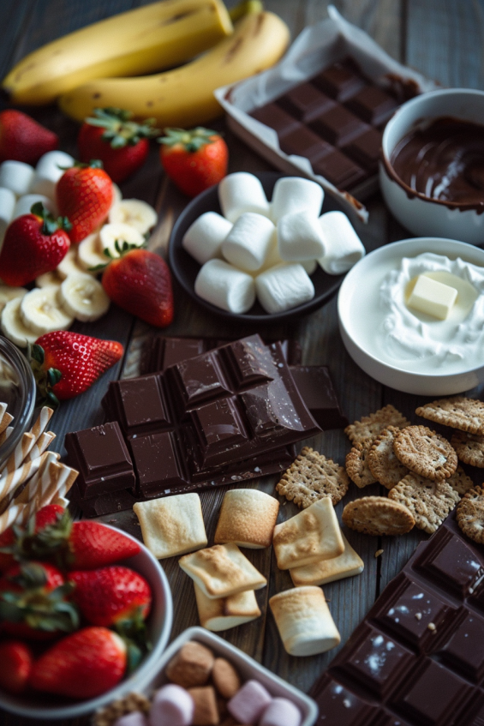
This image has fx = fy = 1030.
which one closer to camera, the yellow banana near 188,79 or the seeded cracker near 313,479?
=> The seeded cracker is nearer.
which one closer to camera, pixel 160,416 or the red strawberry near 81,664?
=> The red strawberry near 81,664 is nearer.
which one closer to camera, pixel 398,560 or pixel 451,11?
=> Pixel 398,560 is nearer.
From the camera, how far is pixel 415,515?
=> 0.526 meters, roughly.
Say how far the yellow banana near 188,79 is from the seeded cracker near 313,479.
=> 0.304 meters
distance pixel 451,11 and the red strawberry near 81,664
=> That's roughly 0.543 meters.
